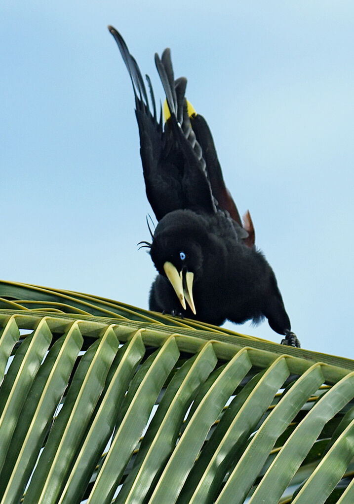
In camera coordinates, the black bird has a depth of 871 mm.
